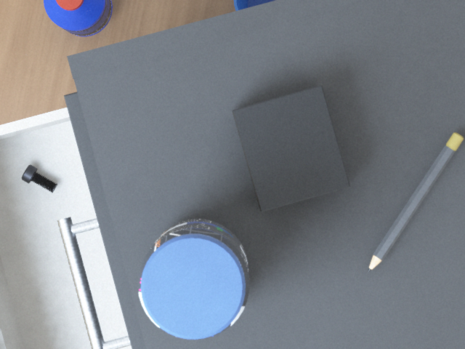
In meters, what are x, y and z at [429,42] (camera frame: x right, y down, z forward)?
(0.139, -0.093, 1.052)

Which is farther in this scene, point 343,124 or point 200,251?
point 343,124

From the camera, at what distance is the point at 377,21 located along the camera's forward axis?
1052mm

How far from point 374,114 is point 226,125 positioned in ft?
0.35

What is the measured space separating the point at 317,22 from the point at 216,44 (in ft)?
0.24

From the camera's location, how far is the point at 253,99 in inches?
41.46

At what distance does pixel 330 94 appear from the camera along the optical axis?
105.3 centimetres

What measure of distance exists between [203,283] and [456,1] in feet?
0.95

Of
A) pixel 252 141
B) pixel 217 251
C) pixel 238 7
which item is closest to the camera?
pixel 217 251

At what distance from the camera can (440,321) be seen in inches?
41.63

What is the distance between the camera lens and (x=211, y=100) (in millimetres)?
1053

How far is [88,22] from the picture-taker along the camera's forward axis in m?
1.62

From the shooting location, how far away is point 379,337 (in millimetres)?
1058

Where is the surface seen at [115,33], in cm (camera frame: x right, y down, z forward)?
(-13.7, -16.4, 173.3)

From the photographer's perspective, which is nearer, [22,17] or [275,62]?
[275,62]

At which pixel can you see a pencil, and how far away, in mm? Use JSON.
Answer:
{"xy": [415, 200], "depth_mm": 1047}

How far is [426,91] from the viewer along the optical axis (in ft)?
3.45

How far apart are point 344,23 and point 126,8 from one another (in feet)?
2.35
